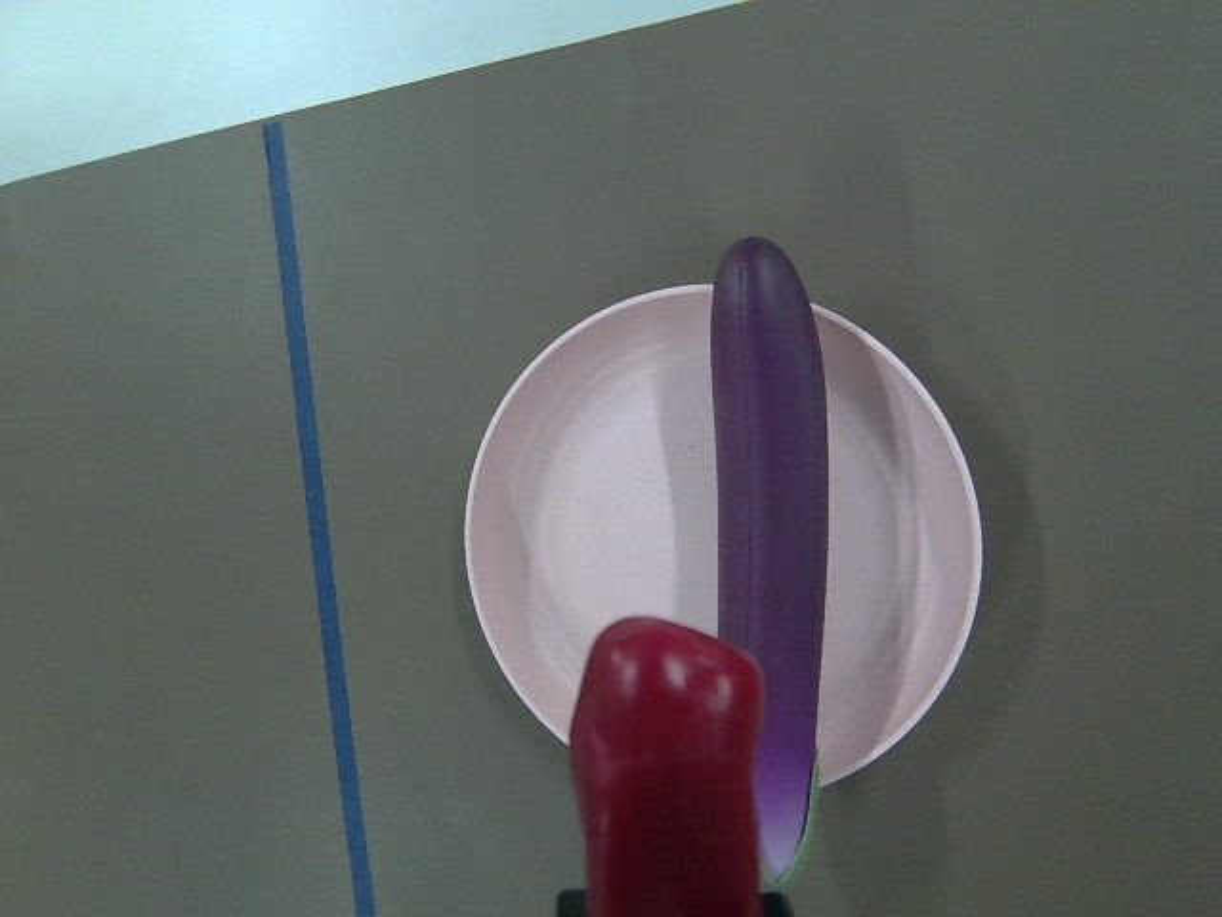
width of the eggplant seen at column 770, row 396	0.038 m
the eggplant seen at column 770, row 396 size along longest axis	0.223 m
